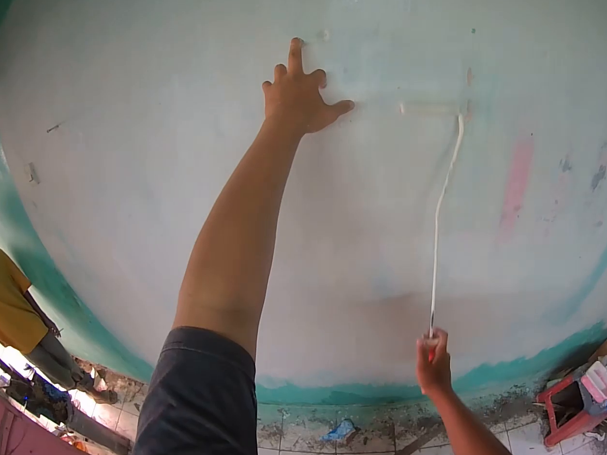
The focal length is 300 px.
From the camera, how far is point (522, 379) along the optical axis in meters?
1.187

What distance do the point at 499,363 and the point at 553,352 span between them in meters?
0.369

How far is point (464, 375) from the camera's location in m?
1.100

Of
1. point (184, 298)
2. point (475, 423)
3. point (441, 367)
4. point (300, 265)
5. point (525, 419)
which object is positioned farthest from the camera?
point (525, 419)

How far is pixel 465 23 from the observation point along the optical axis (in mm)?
367

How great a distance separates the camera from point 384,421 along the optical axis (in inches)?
50.70

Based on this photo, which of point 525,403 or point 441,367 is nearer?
point 441,367

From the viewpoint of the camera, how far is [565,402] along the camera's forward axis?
3.037ft

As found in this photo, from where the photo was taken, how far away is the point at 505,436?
1.028 meters

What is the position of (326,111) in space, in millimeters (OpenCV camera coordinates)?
(28, -162, 397)

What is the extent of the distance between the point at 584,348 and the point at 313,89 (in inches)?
76.04

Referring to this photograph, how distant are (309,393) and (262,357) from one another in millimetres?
421

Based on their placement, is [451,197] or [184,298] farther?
[451,197]

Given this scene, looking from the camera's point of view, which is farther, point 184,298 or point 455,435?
point 455,435

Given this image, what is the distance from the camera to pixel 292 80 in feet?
1.296

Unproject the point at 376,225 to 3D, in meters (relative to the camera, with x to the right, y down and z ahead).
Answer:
(0.164, -0.005, 0.652)

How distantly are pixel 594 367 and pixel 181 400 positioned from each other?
1563 millimetres

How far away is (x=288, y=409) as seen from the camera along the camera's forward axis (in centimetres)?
142.3

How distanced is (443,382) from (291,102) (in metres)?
0.556

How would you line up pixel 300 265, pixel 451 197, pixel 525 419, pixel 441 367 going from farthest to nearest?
pixel 525 419
pixel 300 265
pixel 451 197
pixel 441 367

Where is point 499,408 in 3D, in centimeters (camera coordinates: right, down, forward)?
(102.2, 102.5, 114.6)

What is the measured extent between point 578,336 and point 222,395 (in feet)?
5.346

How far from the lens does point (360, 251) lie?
0.705 metres
